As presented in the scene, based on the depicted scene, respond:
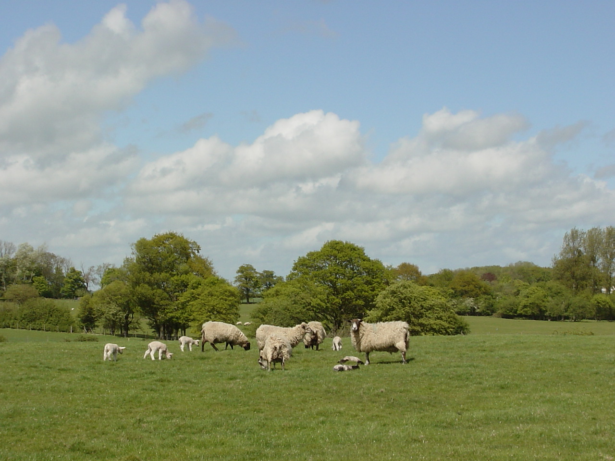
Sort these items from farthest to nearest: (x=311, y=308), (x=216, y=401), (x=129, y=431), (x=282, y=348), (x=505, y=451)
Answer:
1. (x=311, y=308)
2. (x=282, y=348)
3. (x=216, y=401)
4. (x=129, y=431)
5. (x=505, y=451)

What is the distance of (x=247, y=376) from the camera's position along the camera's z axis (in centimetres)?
2172

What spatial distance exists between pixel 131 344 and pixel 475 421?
25843 mm

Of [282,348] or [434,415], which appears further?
[282,348]

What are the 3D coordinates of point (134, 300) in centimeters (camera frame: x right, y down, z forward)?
(-2474, 1005, 7506)

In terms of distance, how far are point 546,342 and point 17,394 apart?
98.5 ft

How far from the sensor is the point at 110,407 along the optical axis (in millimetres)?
16859

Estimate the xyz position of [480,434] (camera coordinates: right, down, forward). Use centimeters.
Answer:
(445, 524, 1350)

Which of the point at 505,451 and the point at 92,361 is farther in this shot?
the point at 92,361

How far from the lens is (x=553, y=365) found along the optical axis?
79.6ft

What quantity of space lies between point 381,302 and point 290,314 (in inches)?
420

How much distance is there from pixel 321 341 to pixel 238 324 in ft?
150

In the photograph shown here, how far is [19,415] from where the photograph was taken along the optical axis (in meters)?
15.5

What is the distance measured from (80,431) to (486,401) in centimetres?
1290

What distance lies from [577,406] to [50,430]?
620 inches

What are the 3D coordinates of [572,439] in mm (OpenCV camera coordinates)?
(6376, 5015, 12625)

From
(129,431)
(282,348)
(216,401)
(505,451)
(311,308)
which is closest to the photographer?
(505,451)

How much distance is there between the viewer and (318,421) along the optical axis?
50.2 feet

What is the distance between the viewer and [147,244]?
76688 millimetres

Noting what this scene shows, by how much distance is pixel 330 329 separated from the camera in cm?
6406

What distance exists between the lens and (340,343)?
30359 mm

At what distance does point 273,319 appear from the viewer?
199 ft

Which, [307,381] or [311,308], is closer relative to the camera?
[307,381]
